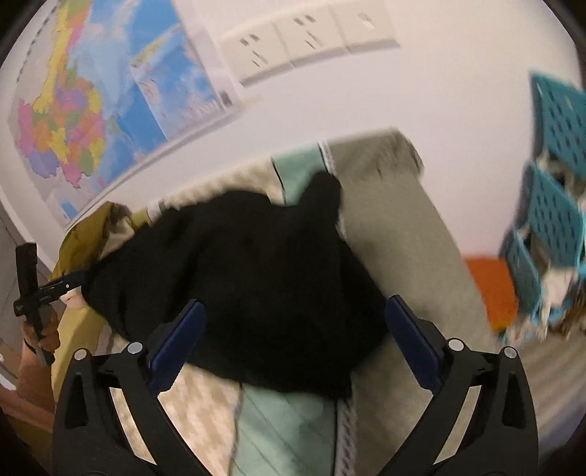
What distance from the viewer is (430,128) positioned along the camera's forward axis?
269mm

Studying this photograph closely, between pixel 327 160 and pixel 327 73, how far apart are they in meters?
0.14

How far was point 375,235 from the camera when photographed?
0.21 meters

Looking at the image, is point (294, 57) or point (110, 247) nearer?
point (294, 57)

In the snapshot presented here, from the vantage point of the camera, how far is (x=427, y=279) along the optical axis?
15.5 cm

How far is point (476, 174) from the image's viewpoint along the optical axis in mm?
280

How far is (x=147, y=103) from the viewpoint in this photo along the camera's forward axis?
29.0cm

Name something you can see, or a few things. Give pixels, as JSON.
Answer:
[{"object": "black garment", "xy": [256, 286]}]

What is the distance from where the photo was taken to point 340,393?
13.0 cm

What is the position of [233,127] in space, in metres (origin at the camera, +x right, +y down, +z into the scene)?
(-0.096, -0.177, 0.322)

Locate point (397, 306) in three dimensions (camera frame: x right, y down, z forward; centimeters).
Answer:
(4.7, 3.0, 9.1)

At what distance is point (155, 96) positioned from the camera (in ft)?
0.93

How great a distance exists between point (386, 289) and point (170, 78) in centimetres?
42.1

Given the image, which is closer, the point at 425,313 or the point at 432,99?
the point at 425,313

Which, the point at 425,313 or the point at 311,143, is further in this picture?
the point at 311,143

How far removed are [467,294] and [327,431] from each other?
0.471ft

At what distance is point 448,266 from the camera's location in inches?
6.06

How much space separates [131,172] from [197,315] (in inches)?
18.44
